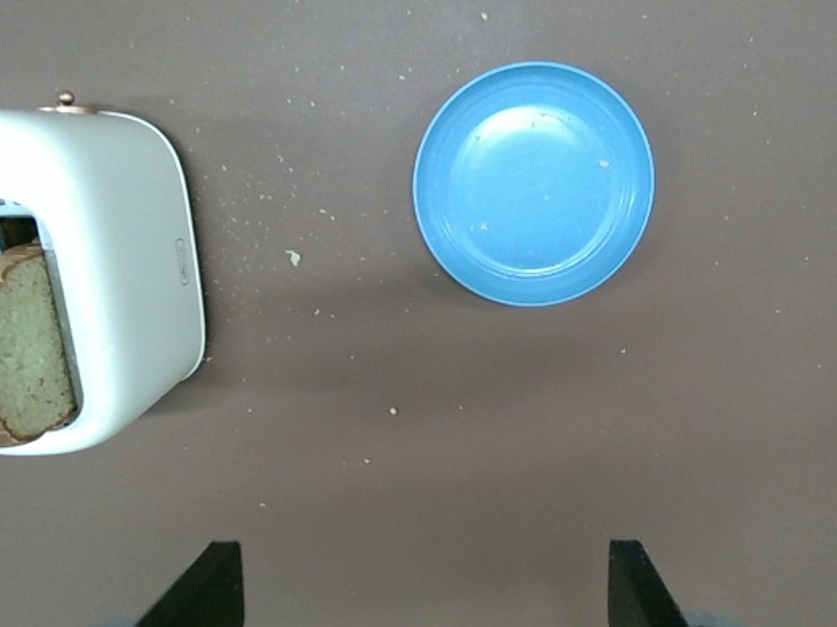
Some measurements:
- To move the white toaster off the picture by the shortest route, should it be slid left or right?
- Left
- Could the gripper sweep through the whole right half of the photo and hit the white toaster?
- No
